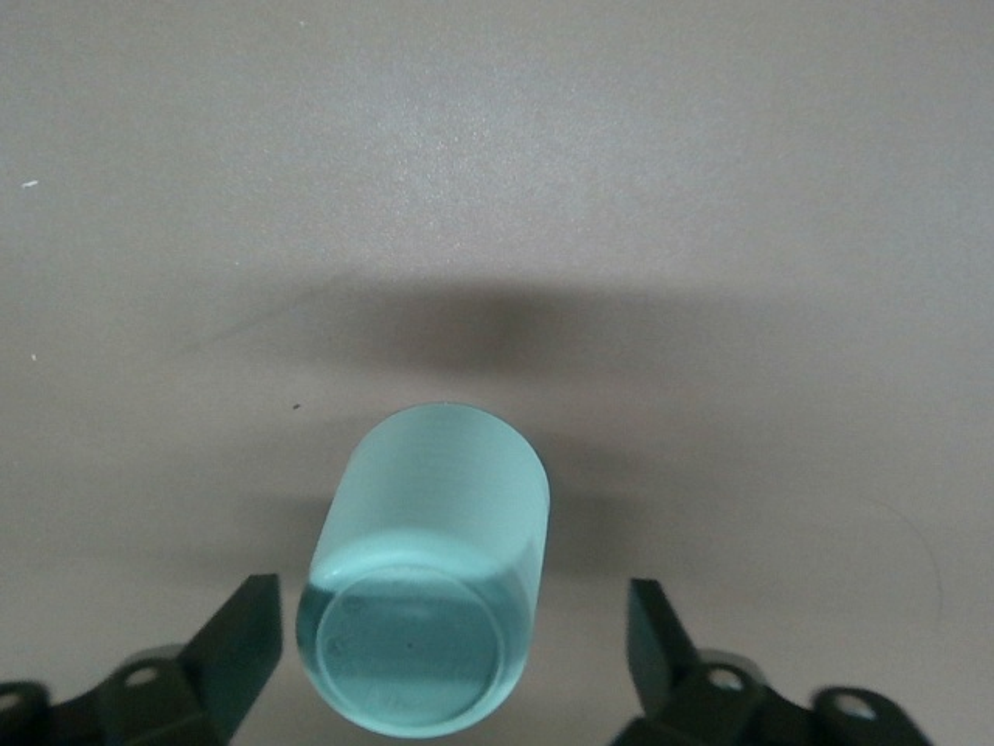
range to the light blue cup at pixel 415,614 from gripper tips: 3.0 centimeters.
